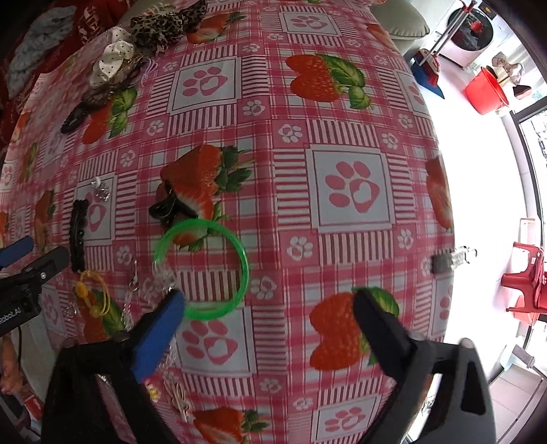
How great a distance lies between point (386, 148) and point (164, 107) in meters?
0.221

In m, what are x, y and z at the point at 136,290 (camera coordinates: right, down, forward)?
(-0.123, 0.061, 0.155)

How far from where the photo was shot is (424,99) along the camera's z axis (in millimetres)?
182

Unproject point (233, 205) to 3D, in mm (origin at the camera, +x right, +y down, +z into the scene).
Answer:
(-31, -13, 163)

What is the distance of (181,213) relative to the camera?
0.507 feet

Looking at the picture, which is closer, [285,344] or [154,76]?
[285,344]

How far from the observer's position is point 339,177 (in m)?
0.166

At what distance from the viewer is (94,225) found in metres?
0.160

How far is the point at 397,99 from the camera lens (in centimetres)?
17.8

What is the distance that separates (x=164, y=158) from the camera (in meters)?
0.167

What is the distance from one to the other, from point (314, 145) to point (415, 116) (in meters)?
0.137

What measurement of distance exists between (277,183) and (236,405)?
210 mm

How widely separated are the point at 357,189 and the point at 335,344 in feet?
0.437

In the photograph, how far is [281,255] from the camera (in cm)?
15.9

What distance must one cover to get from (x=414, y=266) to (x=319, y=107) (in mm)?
171

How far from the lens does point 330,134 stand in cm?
17.0

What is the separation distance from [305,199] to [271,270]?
0.060 m

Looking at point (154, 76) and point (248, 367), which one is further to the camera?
point (154, 76)

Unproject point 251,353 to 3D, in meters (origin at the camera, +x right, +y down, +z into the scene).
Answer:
(-0.017, 0.109, 0.152)

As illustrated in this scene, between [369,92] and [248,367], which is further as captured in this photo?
[369,92]

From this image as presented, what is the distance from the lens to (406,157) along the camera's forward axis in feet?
0.563
